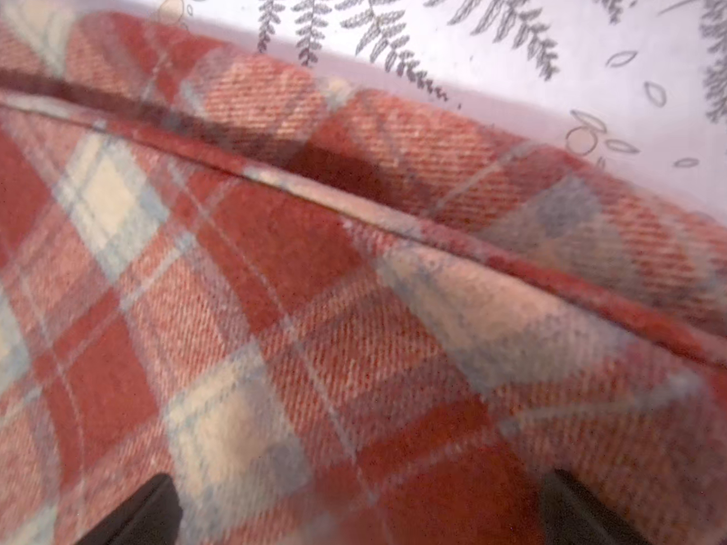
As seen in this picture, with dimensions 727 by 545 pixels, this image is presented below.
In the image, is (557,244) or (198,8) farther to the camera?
(198,8)

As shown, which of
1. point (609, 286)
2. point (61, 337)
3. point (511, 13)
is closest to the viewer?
point (609, 286)

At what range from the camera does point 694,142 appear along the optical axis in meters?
0.10

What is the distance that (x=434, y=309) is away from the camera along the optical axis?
97 millimetres

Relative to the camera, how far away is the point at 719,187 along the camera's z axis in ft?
0.31

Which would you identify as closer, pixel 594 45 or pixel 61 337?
pixel 594 45

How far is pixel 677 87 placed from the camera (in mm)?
98

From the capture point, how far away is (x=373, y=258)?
0.10m

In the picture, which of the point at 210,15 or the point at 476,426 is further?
the point at 210,15

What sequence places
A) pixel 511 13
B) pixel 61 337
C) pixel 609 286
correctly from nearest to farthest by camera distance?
pixel 609 286, pixel 511 13, pixel 61 337

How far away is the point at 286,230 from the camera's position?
109 mm

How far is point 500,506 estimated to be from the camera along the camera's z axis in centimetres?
9.4

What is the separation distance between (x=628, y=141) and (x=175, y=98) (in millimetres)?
141

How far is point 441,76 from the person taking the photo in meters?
0.12

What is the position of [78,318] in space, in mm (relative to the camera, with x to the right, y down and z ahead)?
(-108, 16, 140)

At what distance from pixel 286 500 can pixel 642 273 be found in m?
0.11

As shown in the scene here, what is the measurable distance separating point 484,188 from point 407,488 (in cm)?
7.8

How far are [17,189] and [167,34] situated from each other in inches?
3.29

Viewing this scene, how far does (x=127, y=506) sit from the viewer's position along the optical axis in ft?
0.26

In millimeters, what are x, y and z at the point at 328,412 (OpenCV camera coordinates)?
(-10, 38, 108)

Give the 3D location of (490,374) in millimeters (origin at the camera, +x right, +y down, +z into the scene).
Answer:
(32, 24, 94)

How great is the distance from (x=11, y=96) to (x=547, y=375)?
0.670ft

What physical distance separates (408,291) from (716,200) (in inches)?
3.10
